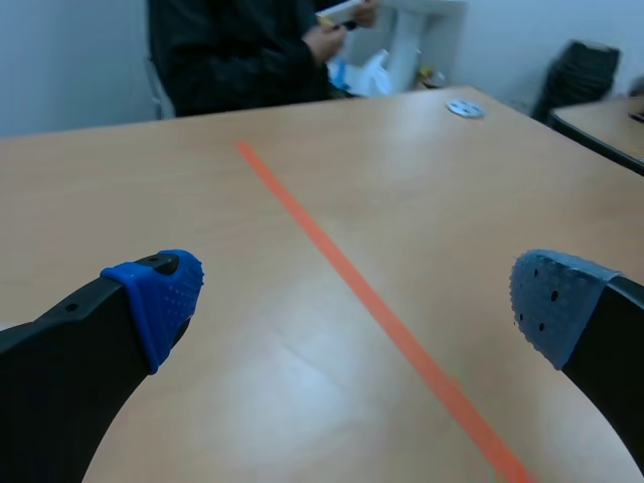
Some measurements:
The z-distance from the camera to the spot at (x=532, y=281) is 0.099 meters.
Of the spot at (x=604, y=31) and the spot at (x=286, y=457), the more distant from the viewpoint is the spot at (x=604, y=31).
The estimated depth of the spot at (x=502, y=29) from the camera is 2.027 meters.
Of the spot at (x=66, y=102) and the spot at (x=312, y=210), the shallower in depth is the spot at (x=312, y=210).
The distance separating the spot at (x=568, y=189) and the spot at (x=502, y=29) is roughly 1.902 meters.
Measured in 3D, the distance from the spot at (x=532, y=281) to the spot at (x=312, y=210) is 0.359 meters.
